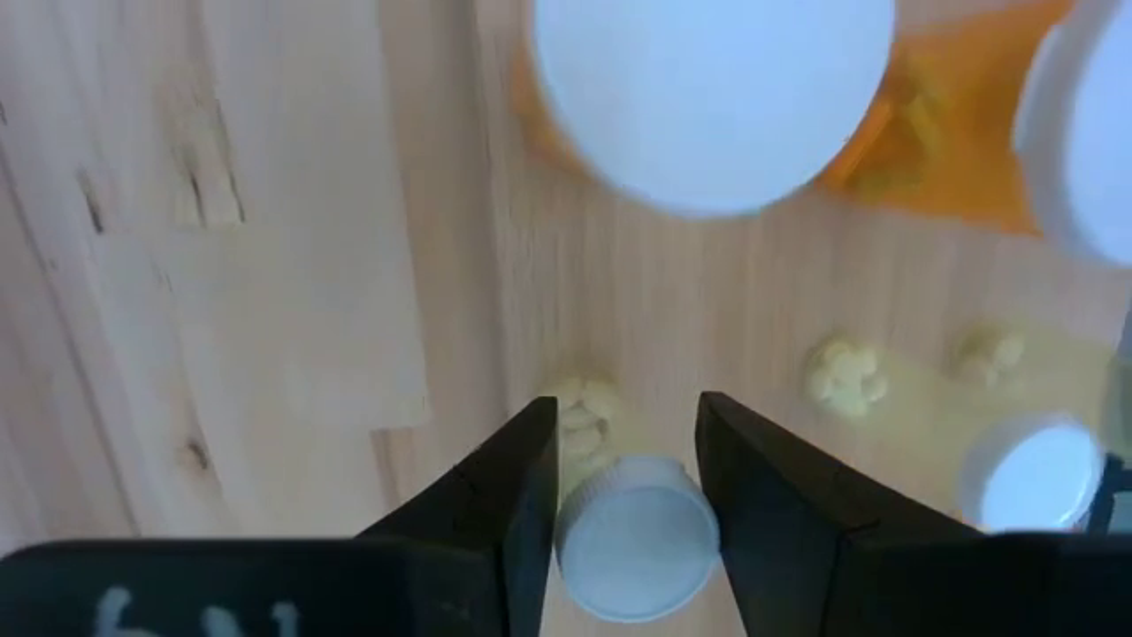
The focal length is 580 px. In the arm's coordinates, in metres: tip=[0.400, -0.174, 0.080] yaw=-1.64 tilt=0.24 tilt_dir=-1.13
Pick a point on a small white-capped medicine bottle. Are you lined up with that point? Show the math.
Small white-capped medicine bottle: pixel (637, 540)
Going straight down, the gripper lands at: (629, 419)
Offset right in the image ≈ -0.006 m
Offset up in the image ≈ -0.009 m
Image right, in the arm's axes = (cos(yaw), sin(yaw)) = (cos(-1.64), sin(-1.64)) = (-0.069, -0.998)
Image up, in the arm's axes = (-sin(yaw), cos(yaw)) = (0.998, -0.069)
Move = offset right × image right + offset up × image up = -0.006 × (-0.069, -0.998) + (-0.009) × (0.998, -0.069) = (-0.009, 0.007) m
Target = tip + move = (0.400, -0.174) + (-0.009, 0.007) = (0.391, -0.167) m
Length of the move = √((-0.009)² + 0.007²) = 0.011 m
Lined up (within 0.02 m)? 0.011 < 0.02, so yes
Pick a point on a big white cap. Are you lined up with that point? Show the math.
Big white cap: pixel (706, 80)
Going straight down, the gripper lands at: (629, 419)
Offset right in the image ≈ -0.002 m
Offset up in the image ≈ 0.055 m
Image right, in the arm's axes = (cos(yaw), sin(yaw)) = (cos(-1.64), sin(-1.64)) = (-0.069, -0.998)
Image up, in the arm's axes = (-sin(yaw), cos(yaw)) = (0.998, -0.069)
Move = offset right × image right + offset up × image up = -0.002 × (-0.069, -0.998) + 0.055 × (0.998, -0.069) = (0.055, -0.002) m
Target = tip + move = (0.400, -0.174) + (0.055, -0.002) = (0.455, -0.176) m
Length of the move = √(0.055² + (-0.002)²) = 0.055 m
Lined up (within 0.02 m)? 0.055 ≥ 0.02, so no
